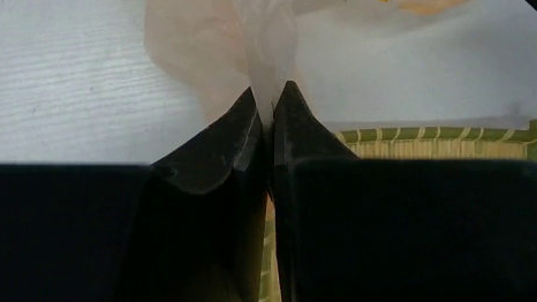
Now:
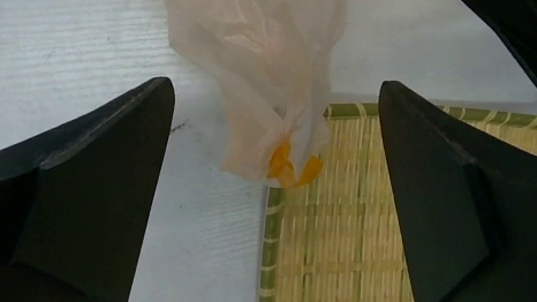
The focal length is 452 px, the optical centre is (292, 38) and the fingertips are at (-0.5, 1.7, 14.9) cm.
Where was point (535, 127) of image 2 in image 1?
[507, 140]
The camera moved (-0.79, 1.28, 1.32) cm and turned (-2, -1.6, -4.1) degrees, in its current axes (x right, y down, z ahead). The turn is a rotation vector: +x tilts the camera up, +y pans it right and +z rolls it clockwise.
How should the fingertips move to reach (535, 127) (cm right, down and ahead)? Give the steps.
In image 1: (507, 140)
Lens distortion: small
Without the rotation = (507, 140) rotated by (2, 1.6, 4.1) degrees = (514, 140)
Disparity in x = 514 - 535 = -21 px
Pixels from centre = 514 - 292 = 222 px
Depth = (focal length * move right - pixels from centre * move ahead) / disparity = (452 * (-0.79) - 222 * 1.32) / (-21) = (-357.08 - 293.04) / (-21) = -650.12 / (-21) = 31.0 cm
Right of the camera: about 16.8 cm
Down from the camera: about 6.2 cm
From the fingertips = (right, down, depth) - fingertips = (16.8, 6.2, 31.0) - (-0.5, 1.7, 14.9) = (17.3, 4.5, 16.1) cm
Would closing now pinch that exact spot? no
